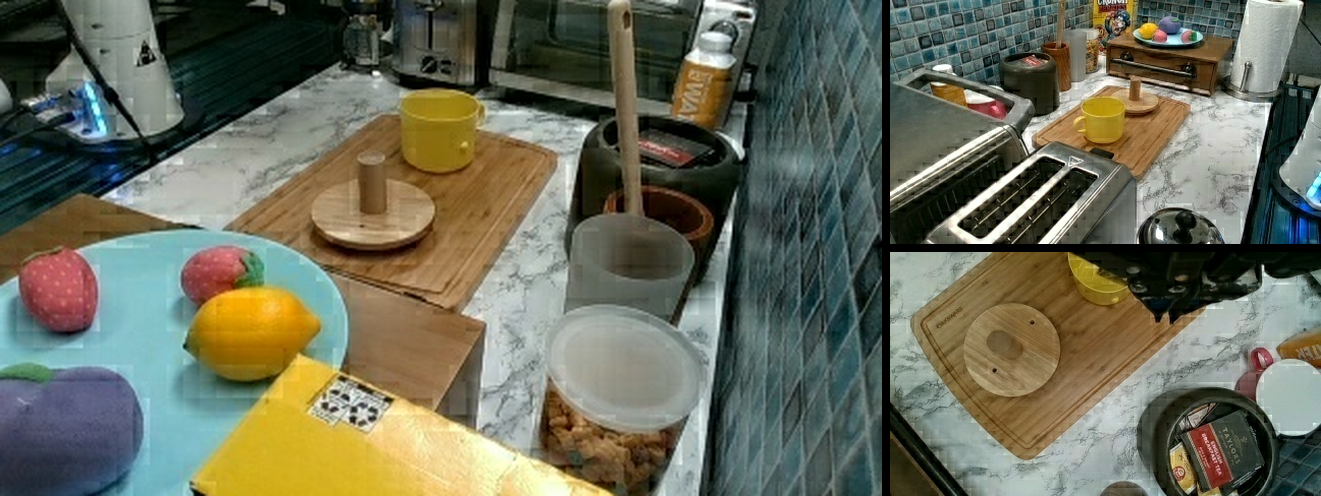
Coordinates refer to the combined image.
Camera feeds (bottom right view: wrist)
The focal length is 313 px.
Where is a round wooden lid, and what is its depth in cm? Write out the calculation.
Position in the image: (1012, 348)
Edge pixels: (964, 349), (1059, 349)
Apparent span = 1059 - 964 = 95 px
Physical span: about 14.0 cm
Distance from the camera = focal length * physical span / apparent span = 313 * 14.0 / 95 = 46.1 cm
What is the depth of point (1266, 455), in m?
0.401
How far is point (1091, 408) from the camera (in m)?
0.500
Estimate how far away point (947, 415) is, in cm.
50.4
